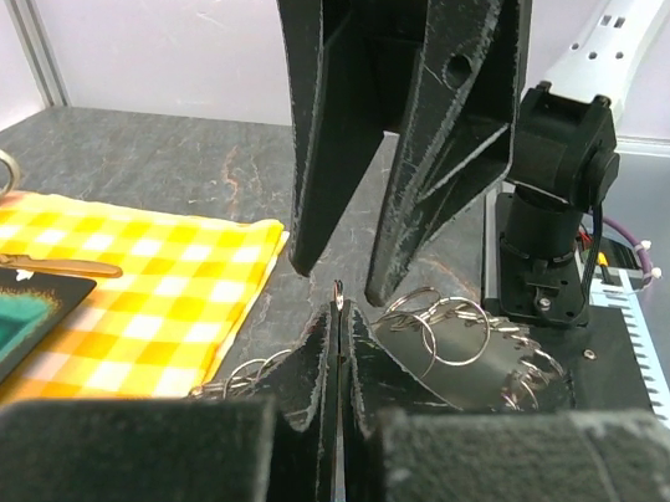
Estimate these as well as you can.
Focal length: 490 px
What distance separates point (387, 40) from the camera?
about 17.6cm

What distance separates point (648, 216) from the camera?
about 51.3cm

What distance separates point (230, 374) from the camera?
about 35.7cm

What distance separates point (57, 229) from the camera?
about 50.5cm

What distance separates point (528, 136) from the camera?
about 37.1cm

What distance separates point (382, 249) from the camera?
about 16.3cm

